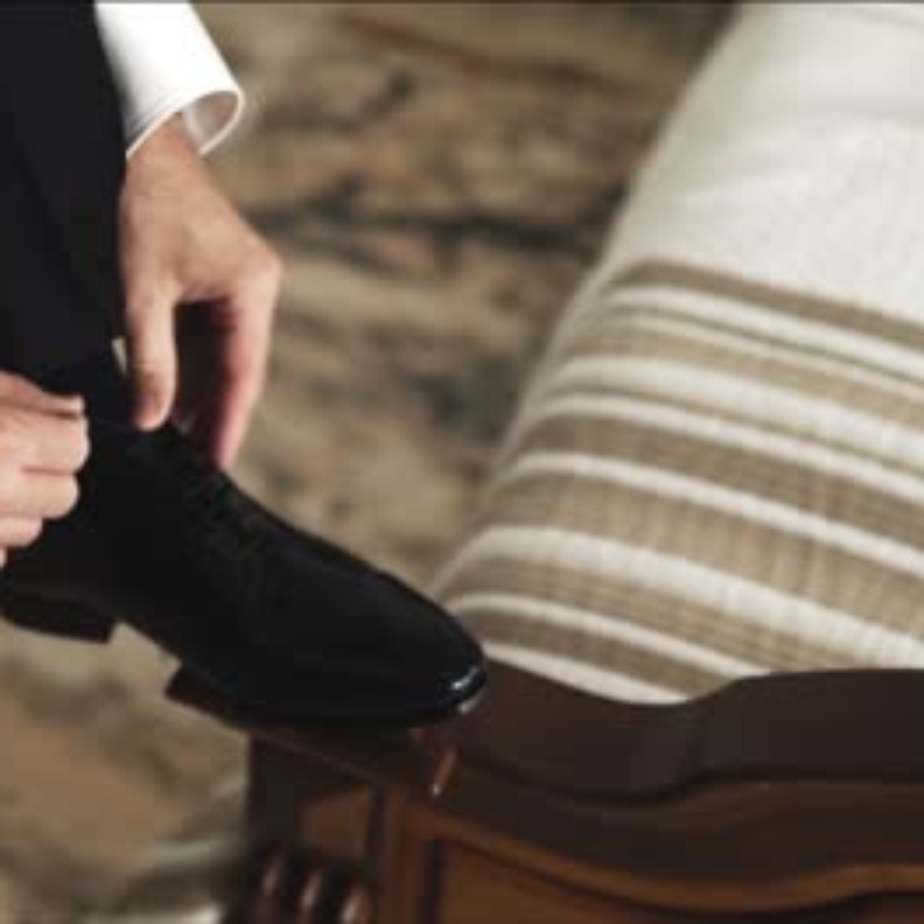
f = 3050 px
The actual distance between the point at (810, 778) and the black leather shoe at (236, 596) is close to 1.1 ft.
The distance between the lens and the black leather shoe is 5.5 ft.
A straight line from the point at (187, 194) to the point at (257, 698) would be 1.0 ft long.
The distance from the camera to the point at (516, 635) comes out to 5.8 ft.
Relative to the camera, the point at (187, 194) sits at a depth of 5.7 ft.
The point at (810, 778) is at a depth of 4.9 ft.
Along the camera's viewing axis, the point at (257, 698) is 5.4 ft out.
